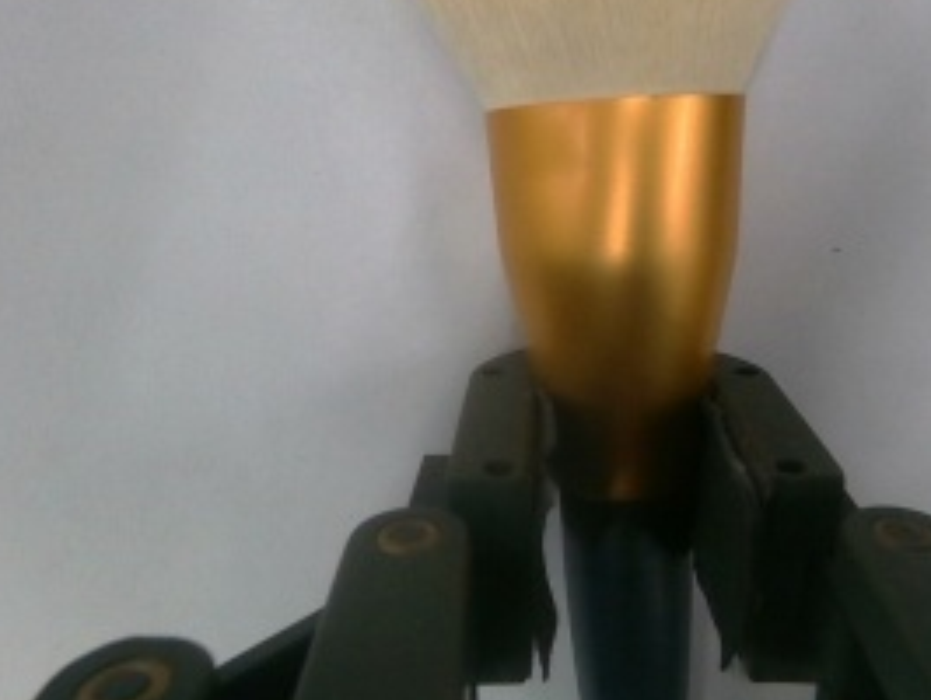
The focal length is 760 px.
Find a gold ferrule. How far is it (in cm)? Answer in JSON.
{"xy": [610, 166], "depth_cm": 6.7}
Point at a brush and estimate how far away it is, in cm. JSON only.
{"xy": [607, 40], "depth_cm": 6.5}
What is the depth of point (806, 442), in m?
0.071
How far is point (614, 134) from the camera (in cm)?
6.7
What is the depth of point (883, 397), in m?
0.108
